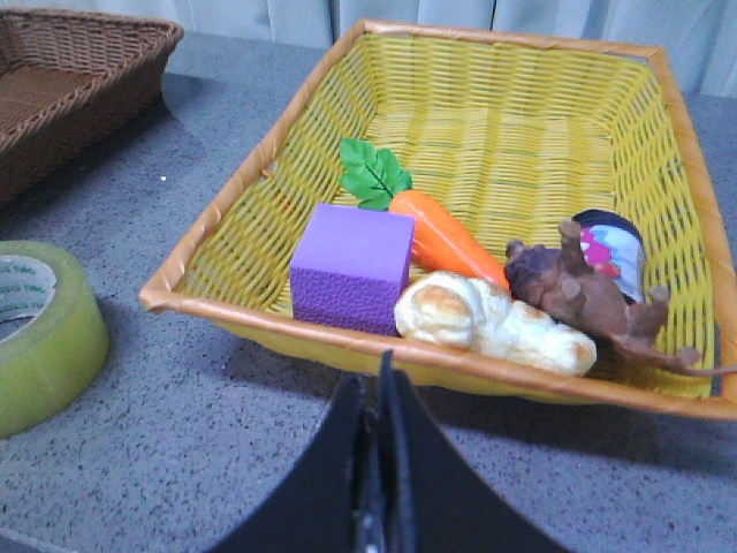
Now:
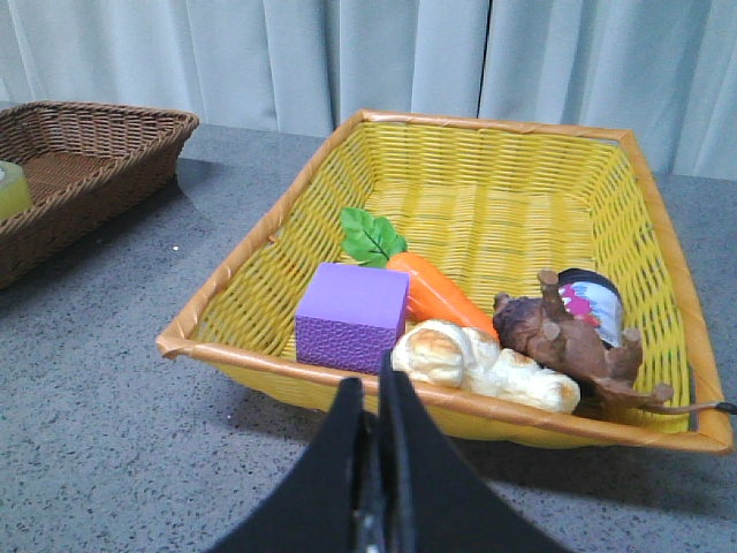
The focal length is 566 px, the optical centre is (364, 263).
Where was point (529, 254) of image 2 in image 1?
[543, 187]
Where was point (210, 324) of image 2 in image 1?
[199, 272]
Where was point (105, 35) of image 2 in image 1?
out of view
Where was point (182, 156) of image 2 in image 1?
[168, 71]
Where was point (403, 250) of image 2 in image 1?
[408, 187]
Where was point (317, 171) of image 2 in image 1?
[314, 92]
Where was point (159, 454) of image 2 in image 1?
[151, 407]
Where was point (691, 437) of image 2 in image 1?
[716, 404]
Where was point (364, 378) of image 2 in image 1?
[364, 340]
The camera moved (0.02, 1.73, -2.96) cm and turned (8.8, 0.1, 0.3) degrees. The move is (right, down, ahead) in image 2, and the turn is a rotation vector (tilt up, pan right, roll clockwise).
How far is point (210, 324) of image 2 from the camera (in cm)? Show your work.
In image 1: (199, 272)
Lens distortion: small
Corrected for the turn = (199, 272) rotated by (-8.8, -0.1, -0.3) degrees = (196, 361)
Shift in y = 361 - 324 = 37 px
Pixels from centre = 361 - 263 = 98 px
Depth = (focal length * move down - pixels from centre * move ahead) / shift = (566 * 1.73 - 98 * (-2.96)) / 37 = (979.18 - (-290.08)) / 37 = 1269.26 / 37 = 34.3 cm
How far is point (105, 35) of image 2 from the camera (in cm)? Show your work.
In image 1: out of view, so can't triangulate
Depth ~ 83.0 cm
